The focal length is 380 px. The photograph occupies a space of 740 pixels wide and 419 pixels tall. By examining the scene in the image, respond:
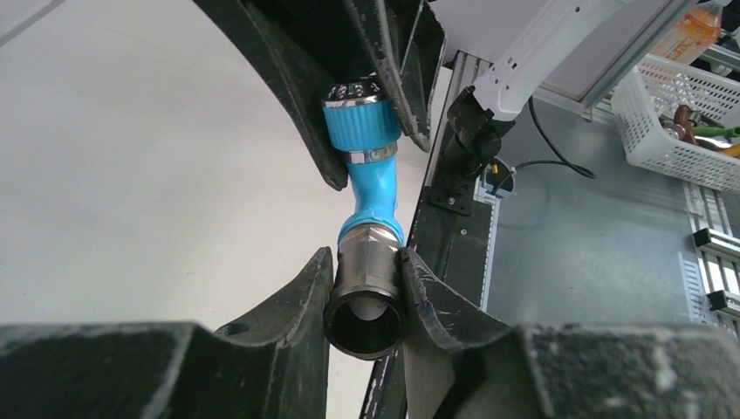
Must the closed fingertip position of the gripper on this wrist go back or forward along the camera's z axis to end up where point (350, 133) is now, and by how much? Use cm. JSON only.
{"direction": "forward", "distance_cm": 2.3}

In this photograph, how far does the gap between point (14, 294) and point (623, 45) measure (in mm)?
1022

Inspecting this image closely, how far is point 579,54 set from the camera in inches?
29.37

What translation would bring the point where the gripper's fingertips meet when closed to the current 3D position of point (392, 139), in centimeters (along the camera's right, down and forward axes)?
(1.1, -5.1, 2.5)

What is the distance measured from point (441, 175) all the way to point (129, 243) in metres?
0.462

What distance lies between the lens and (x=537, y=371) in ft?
0.111

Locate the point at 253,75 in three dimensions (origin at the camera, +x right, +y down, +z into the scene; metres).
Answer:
(-0.211, -0.240, 0.664)

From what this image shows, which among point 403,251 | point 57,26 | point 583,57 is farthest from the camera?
point 583,57

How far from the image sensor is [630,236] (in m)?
0.650

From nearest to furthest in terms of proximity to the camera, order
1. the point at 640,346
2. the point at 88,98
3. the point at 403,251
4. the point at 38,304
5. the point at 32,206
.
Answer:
the point at 640,346 < the point at 403,251 < the point at 38,304 < the point at 32,206 < the point at 88,98

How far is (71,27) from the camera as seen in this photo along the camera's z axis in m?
0.643

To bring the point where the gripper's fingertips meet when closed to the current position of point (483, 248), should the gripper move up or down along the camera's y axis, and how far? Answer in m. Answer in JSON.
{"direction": "down", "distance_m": 0.040}

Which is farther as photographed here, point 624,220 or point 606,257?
point 624,220

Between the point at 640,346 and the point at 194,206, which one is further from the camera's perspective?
the point at 194,206

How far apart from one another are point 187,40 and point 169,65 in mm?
71

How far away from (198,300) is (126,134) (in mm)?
288

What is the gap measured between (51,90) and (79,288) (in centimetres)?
33.9

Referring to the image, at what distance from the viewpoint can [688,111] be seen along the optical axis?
730 millimetres

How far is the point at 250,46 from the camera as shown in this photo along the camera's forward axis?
0.182 metres

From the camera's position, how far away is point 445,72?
776 mm

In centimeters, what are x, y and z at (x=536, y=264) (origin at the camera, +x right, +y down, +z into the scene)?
(25.6, 8.3, 58.2)

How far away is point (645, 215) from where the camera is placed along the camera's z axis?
2.240 ft

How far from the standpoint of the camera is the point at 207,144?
1.883ft

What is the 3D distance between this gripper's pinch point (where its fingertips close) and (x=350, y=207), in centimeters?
42.1

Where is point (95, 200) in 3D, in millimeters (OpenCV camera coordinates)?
(-371, -14, 498)

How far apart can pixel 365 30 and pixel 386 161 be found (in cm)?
5.7

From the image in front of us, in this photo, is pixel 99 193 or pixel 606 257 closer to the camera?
pixel 99 193
